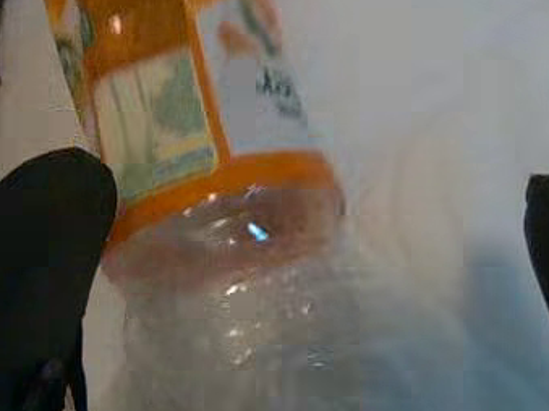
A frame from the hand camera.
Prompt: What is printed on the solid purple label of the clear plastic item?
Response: The label isn't purple; it's mostly orange.

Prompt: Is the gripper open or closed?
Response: Open

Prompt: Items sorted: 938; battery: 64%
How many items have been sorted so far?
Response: 938 items

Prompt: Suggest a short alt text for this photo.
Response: Blurry close-up of a clear plastic container with an orange label

Prompt: What's the range from the camera to the point at (336,379)? Give it in centimetres.
Response: 14.9 cm

